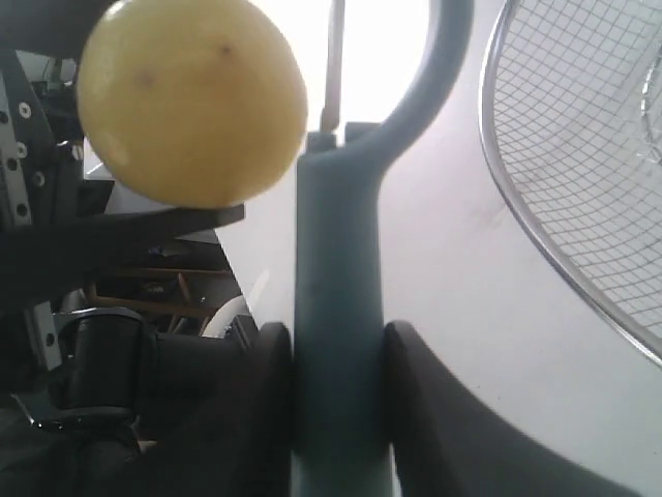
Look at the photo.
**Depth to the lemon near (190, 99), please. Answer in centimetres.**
I'd estimate 12.0 centimetres.

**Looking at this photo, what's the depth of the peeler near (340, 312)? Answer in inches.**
Looks like 4.0 inches.

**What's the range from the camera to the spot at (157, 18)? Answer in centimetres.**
That's 11.8 centimetres.

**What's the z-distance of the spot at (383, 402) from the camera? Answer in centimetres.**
It's 10.3 centimetres away.

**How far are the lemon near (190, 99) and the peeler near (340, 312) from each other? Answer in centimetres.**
I get 6.1 centimetres.

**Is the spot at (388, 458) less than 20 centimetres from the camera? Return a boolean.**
True

